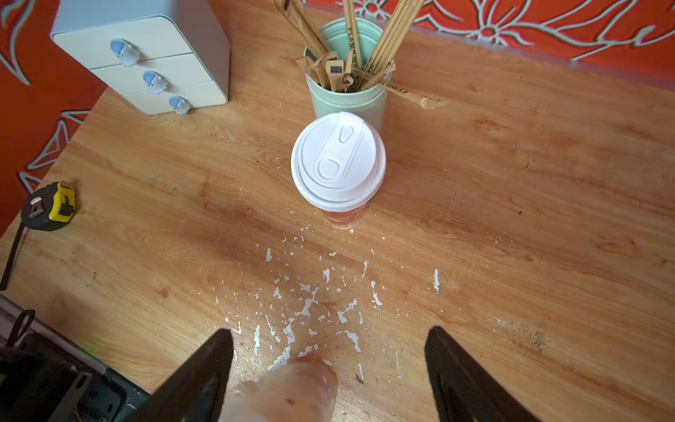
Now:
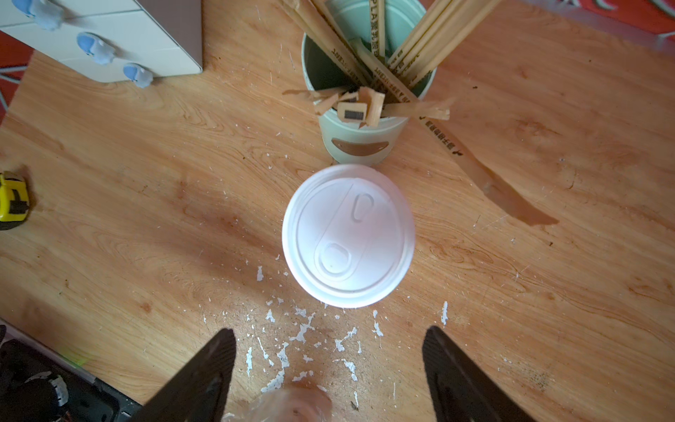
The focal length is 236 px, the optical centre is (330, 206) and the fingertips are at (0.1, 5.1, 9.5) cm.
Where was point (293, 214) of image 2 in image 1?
[298, 145]
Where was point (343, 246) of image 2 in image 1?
[335, 160]
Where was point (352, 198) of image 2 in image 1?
[338, 129]
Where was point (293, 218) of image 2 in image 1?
[298, 147]
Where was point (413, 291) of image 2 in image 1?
[405, 261]
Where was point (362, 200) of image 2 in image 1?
[346, 130]
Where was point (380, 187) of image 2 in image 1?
[359, 120]
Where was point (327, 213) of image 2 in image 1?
[321, 140]
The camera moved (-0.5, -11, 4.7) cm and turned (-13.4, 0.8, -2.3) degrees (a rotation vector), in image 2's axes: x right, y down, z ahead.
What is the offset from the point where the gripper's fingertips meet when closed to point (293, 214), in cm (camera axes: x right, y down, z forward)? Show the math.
Same point in image 1: (298, 145)
Lens distortion: small
Corrected for the turn = (298, 145) rotated by (13.4, -0.8, 2.3) degrees = (295, 79)
Shift in y = 79 - 214 = -135 px
Pixels from centre = 79 - 206 = -127 px
Depth = (focal length × move down - pixels from centre × move ahead) / shift = (236 × (-11) - (-127) × 4.7) / (-135) = (-2596 - (-596.9)) / (-135) = -1999.1 / (-135) = 14.8 cm
Right of the camera = (x - centre x) × depth / focal length = (293 - 330) × 14.8 / 236 = -2.3 cm
Down from the camera = (y - centre y) × depth / focal length = (214 - 206) × 14.8 / 236 = 0.5 cm
Offset = (right, down, depth) - fingertips = (-2.3, 0.5, 14.8) - (0.1, 5.1, 9.5) = (-2.4, -4.6, 5.3) cm
Would closing now pinch that exact spot? no
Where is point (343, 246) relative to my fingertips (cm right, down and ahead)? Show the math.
Same point in image 1: (335, 160)
Lens distortion: small
Corrected for the turn = (335, 160) rotated by (13.4, -0.8, 2.3) degrees = (335, 99)
Shift in y = 99 - 246 = -147 px
Pixels from centre = 99 - 206 = -107 px
Depth = (focal length × move down - pixels from centre × move ahead) / shift = (236 × (-11) - (-107) × 4.7) / (-147) = (-2596 - (-502.9)) / (-147) = -2093.1 / (-147) = 14.2 cm
Right of the camera = (x - centre x) × depth / focal length = (343 - 330) × 14.2 / 236 = 0.8 cm
Down from the camera = (y - centre y) × depth / focal length = (246 - 206) × 14.2 / 236 = 2.4 cm
Offset = (right, down, depth) - fingertips = (0.8, 2.4, 14.2) - (0.1, 5.1, 9.5) = (0.7, -2.7, 4.7) cm
Would closing now pinch that exact spot? no
